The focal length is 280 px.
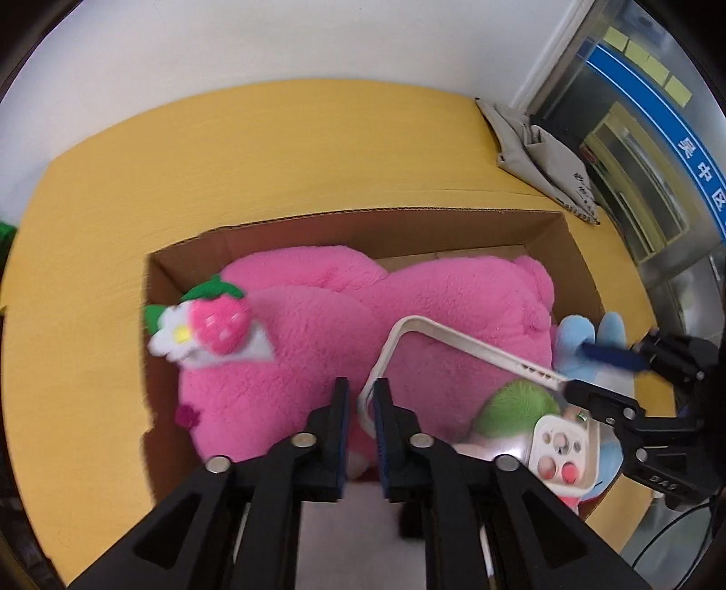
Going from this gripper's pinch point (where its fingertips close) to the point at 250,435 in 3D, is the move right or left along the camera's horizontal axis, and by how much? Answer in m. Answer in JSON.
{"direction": "left", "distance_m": 0.048}

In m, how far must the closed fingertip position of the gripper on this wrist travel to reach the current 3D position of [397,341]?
0.035

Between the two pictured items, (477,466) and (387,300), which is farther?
(387,300)

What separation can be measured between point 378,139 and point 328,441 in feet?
1.439

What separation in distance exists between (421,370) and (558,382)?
0.092 m

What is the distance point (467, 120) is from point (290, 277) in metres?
0.589

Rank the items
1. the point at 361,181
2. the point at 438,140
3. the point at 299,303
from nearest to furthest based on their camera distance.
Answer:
1. the point at 299,303
2. the point at 361,181
3. the point at 438,140

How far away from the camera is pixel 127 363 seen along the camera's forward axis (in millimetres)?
201

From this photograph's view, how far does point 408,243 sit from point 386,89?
1.597ft

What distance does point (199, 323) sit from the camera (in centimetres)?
9.4

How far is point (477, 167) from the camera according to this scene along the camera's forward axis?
41.3cm

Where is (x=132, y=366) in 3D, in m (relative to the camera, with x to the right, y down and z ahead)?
(-0.221, 0.053, 0.202)

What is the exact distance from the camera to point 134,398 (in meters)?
0.192

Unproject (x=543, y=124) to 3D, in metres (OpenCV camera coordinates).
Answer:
(0.503, -0.513, 0.503)

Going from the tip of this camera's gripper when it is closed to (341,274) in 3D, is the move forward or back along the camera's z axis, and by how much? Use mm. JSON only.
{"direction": "forward", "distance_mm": 67}

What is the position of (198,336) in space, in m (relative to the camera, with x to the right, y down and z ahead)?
(-0.062, 0.009, 0.095)

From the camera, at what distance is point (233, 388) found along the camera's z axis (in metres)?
0.111

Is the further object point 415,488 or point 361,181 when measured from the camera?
point 361,181

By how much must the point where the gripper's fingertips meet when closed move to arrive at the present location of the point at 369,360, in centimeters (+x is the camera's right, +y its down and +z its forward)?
(0.5, -1.0, 1.1)

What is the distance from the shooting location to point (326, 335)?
136mm

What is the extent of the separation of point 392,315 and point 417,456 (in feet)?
0.342

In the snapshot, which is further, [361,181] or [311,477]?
[361,181]

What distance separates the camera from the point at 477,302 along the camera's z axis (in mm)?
166

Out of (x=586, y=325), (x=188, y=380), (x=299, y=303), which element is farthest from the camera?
(x=586, y=325)

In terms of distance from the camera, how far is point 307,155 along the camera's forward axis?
338 millimetres

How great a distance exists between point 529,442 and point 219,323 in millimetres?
163

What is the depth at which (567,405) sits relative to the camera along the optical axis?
13.2 centimetres
